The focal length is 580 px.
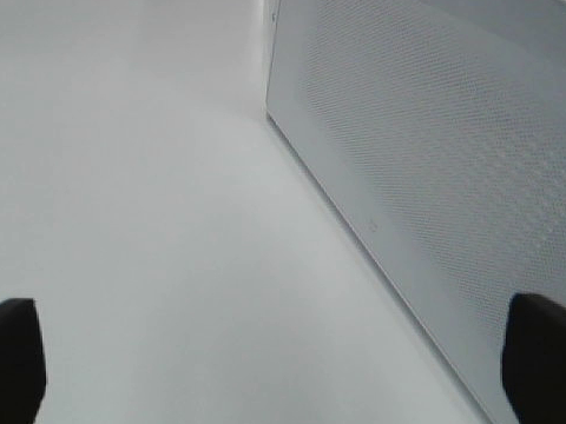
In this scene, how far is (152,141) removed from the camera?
1.628 ft

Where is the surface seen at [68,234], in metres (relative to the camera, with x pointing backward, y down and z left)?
(-0.425, 0.017, 0.156)

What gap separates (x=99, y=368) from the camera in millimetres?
364

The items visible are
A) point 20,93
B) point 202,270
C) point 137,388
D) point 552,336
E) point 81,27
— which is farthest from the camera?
point 81,27

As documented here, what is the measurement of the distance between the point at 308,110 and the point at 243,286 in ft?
0.486

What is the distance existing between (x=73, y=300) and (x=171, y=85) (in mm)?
239

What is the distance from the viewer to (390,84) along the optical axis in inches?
14.03

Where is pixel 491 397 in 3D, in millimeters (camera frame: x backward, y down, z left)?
(-363, 113, -126)

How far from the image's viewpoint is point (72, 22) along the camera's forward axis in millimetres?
593

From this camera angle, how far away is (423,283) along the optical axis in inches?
15.30

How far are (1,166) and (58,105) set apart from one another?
0.269 feet

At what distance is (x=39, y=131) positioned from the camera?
1.604ft

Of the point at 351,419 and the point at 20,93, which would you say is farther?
the point at 20,93

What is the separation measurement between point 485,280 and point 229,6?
0.446m

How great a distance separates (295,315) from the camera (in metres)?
0.404

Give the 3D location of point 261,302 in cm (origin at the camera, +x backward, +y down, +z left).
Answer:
(-40.7, 6.3, 1.5)

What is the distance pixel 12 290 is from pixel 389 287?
26.0cm

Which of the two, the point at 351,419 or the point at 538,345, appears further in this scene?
the point at 351,419

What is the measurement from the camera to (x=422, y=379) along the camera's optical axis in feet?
1.261

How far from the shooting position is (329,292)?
0.419m

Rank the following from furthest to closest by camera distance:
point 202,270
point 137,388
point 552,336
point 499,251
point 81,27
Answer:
1. point 81,27
2. point 202,270
3. point 137,388
4. point 499,251
5. point 552,336

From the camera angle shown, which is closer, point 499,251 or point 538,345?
point 538,345

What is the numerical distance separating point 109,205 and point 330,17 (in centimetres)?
21.7
